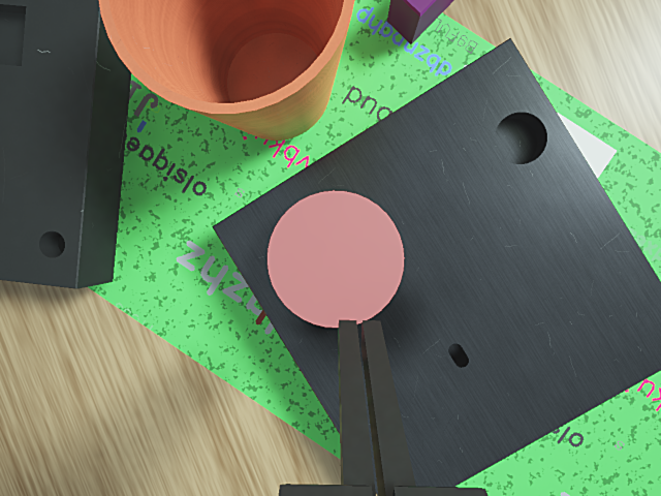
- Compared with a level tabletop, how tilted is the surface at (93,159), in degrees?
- 89 degrees
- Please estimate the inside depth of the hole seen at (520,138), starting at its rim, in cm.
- 0.9 cm
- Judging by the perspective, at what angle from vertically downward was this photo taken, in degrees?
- 3 degrees
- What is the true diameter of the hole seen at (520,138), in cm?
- 2.2 cm
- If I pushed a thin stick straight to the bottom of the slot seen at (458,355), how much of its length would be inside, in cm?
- 1.2 cm
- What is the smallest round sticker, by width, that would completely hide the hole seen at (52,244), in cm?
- 1.2 cm
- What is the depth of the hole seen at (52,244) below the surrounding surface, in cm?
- 1.2 cm
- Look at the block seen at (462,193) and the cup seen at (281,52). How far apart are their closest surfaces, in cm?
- 1.6 cm
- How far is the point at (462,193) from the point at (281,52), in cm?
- 10.7 cm
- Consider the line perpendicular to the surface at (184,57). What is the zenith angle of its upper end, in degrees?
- 82 degrees
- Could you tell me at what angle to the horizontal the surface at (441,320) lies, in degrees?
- 0 degrees
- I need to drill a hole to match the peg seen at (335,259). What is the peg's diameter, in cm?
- 5.4 cm
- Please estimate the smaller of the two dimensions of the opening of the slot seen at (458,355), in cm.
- 0.6 cm
